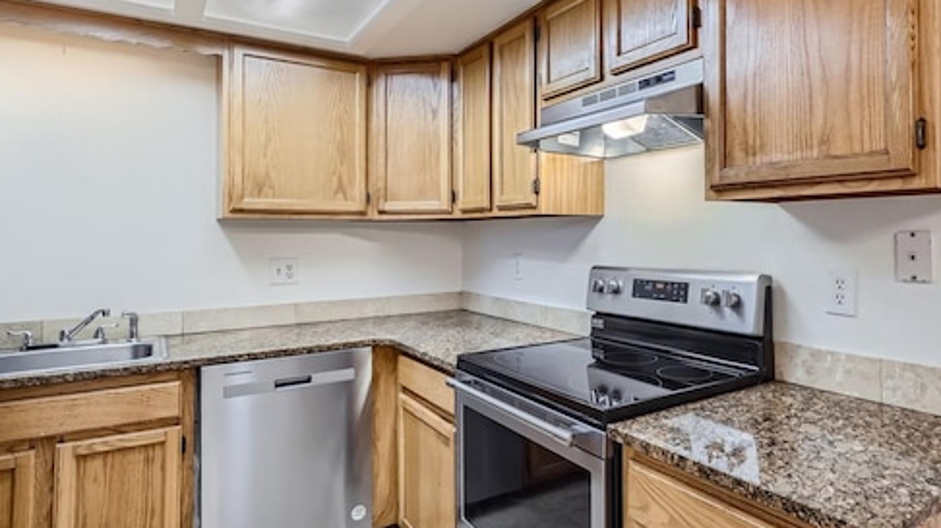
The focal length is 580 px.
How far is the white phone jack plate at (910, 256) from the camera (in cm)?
131.3
